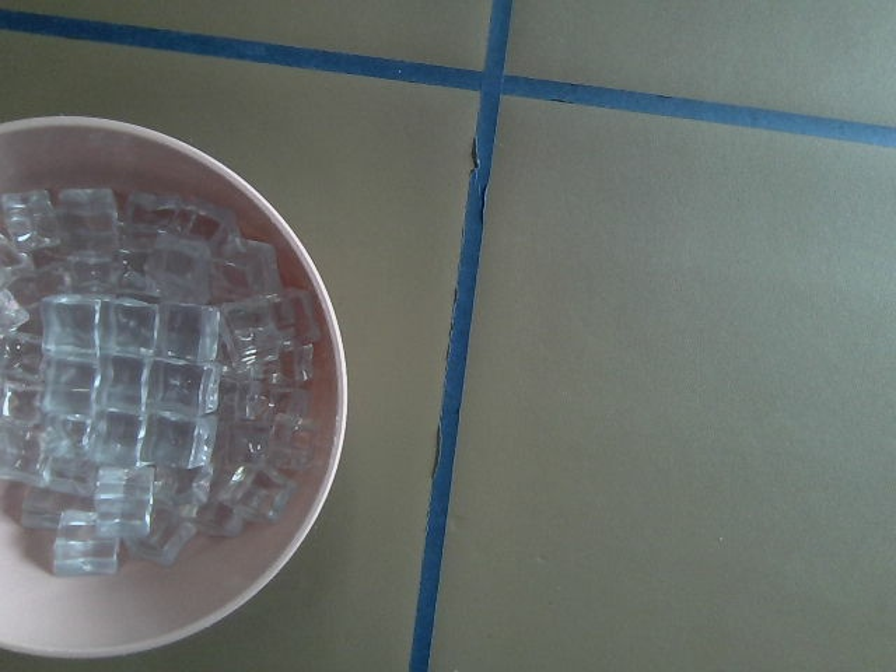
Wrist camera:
Query: If a pan meant to centre the ice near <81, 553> went the wrong way, which edge of the view would the ice drift toward, left or right?
1) right 2) left
Result: 2
Query: If this photo were printed on thin paper and viewed from the printed side, on which side would the large pink bowl near <150, 605> be: right or left?
1) left 2) right
Result: 1
Query: After spinning the image a half circle, would the ice lie left or right of centre?
1) left 2) right
Result: 2
